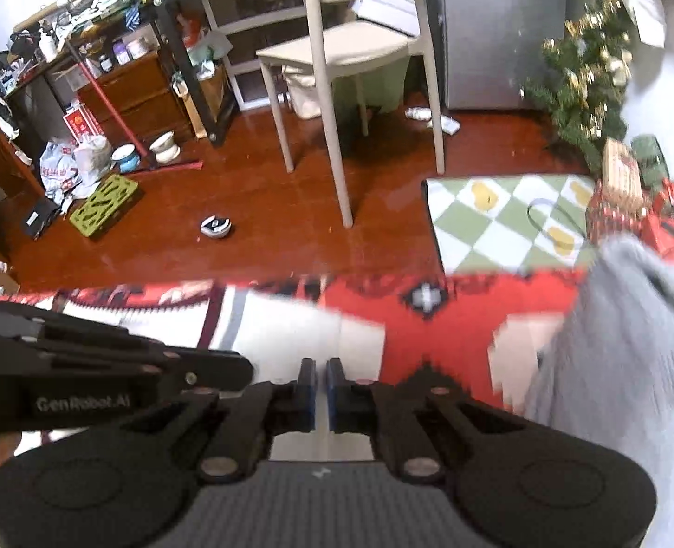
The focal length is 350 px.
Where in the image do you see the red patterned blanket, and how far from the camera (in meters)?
(450,329), 0.167 meters

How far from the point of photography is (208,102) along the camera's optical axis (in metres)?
1.239

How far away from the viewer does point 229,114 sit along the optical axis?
1.399m

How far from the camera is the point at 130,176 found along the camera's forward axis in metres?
1.349

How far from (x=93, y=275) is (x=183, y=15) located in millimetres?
1120

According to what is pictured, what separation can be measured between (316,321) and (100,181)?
69.08 inches

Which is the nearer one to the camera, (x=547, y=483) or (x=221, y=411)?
(x=547, y=483)

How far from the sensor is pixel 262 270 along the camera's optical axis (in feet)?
2.835

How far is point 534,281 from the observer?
0.589ft

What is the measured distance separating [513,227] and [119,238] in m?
1.287

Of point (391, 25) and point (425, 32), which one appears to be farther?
point (391, 25)

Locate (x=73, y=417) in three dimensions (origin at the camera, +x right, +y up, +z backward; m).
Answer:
(-0.080, -0.043, -0.075)

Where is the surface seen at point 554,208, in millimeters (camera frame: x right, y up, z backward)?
(603, 184, -804)

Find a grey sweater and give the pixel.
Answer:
(613,371)

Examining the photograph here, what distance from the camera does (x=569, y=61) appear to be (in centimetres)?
75.5

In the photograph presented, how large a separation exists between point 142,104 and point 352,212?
110.3 centimetres

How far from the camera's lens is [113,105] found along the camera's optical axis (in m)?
1.167

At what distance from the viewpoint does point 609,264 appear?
9.8 cm

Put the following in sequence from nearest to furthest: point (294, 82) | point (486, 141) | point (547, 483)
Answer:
point (547, 483), point (486, 141), point (294, 82)
